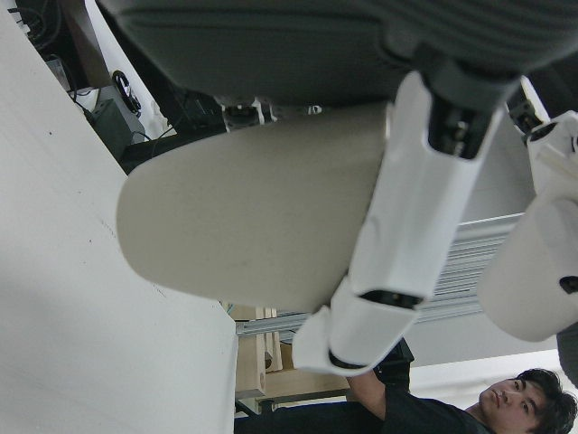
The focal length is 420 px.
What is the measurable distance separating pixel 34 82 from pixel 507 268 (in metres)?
0.573

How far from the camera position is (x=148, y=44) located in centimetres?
8.7

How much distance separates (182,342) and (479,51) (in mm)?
863

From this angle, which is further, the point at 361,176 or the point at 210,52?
the point at 361,176

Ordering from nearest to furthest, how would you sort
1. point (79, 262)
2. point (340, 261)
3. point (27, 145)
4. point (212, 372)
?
point (340, 261), point (27, 145), point (79, 262), point (212, 372)

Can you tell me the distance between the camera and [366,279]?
0.092m

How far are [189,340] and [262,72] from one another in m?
0.859

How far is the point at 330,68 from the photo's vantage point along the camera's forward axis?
0.091m

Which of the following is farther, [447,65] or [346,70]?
[346,70]

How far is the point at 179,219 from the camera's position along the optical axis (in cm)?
13.1

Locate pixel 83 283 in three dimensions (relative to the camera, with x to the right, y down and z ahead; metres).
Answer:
(-0.280, 0.092, 0.565)

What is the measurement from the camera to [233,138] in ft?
0.423

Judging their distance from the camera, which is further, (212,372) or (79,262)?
(212,372)

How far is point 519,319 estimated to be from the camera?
0.245 m

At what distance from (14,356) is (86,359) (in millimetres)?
121

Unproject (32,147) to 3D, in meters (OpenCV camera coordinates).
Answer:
(-0.315, -0.083, 0.510)

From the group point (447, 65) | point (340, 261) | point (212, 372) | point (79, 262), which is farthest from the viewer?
point (212, 372)

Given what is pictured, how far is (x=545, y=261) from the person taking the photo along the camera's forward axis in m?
0.213

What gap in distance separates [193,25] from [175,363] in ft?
2.656

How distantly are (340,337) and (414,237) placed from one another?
0.118 feet

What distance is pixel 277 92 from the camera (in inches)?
4.00

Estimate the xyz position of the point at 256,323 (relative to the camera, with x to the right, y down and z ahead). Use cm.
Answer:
(-9.7, 31.4, 121.4)

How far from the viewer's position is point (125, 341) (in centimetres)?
64.0
